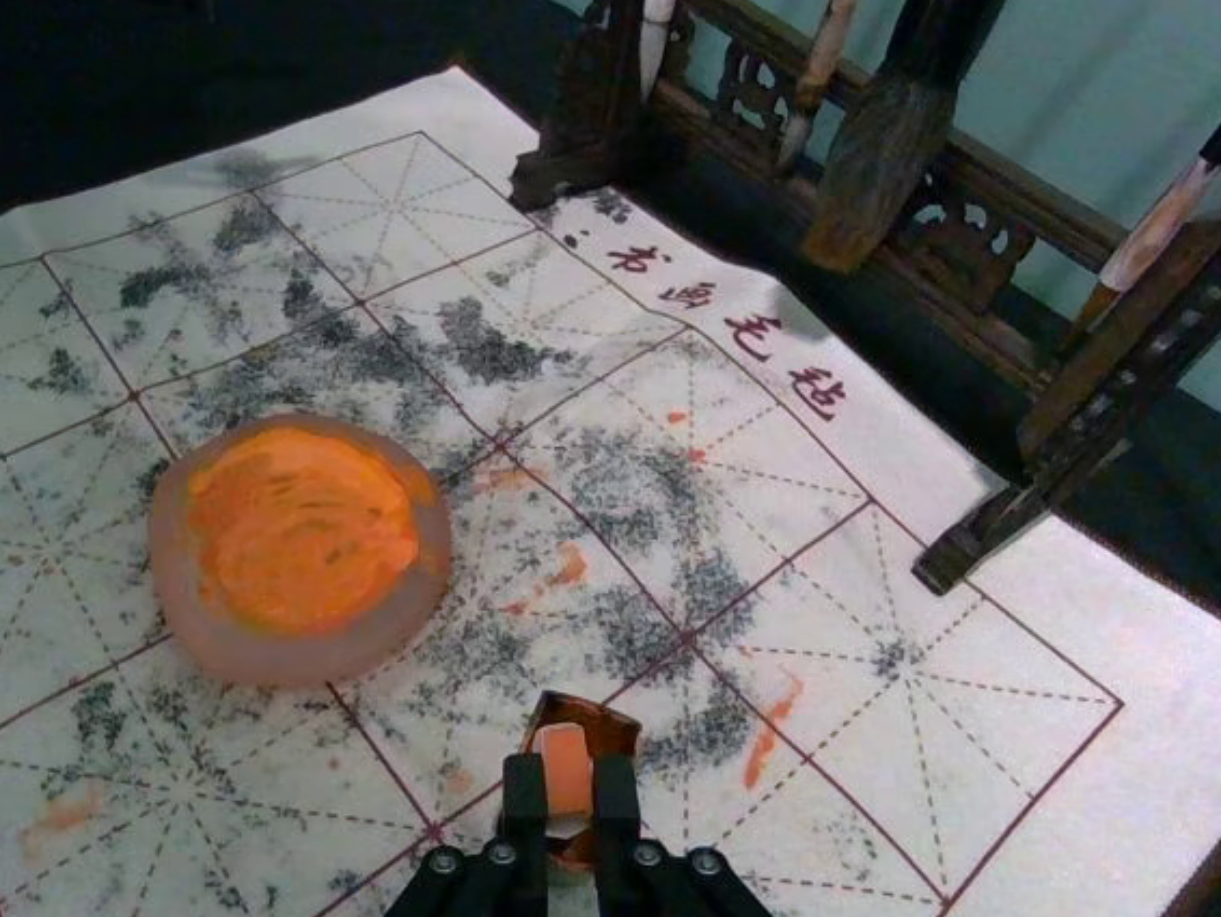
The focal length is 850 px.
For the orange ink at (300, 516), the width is 7 cm.
